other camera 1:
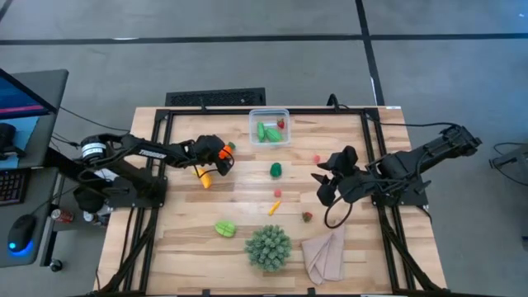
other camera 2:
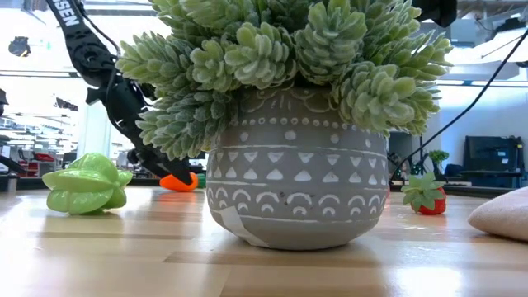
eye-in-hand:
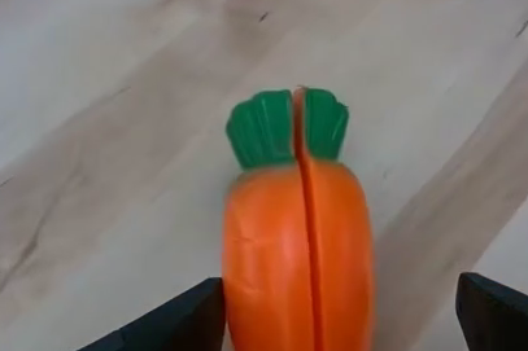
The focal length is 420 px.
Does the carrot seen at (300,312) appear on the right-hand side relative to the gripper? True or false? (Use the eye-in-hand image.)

False

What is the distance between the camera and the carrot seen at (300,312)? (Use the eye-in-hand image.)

Approximately 89 mm.

